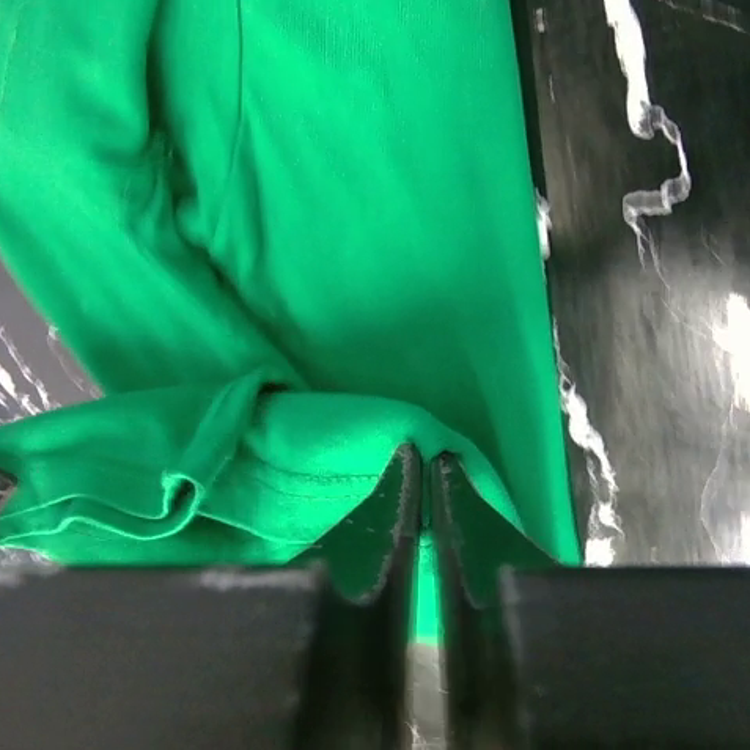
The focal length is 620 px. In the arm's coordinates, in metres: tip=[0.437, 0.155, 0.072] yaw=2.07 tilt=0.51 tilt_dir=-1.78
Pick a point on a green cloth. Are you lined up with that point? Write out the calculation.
Green cloth: pixel (257, 198)
Spot straight below the gripper: (500, 351)
Error right in the picture ≈ -0.085 m
Error up in the picture ≈ 0.041 m
Picture right, in the arm's axes = (cos(yaw), sin(yaw)) = (cos(2.07), sin(2.07)) = (-0.479, 0.878)
Picture up, in the arm's axes = (-sin(yaw), cos(yaw)) = (-0.878, -0.479)
Move = error right × picture right + error up × picture up = -0.085 × (-0.479, 0.878) + 0.041 × (-0.878, -0.479) = (0.005, -0.094) m
Goal = tip + move = (0.437, 0.155) + (0.005, -0.094) = (0.442, 0.061) m
Length of the move = √(0.005² + (-0.094)²) = 0.094 m
Lined up (within 0.02 m)? 0.094 ≥ 0.02, so no
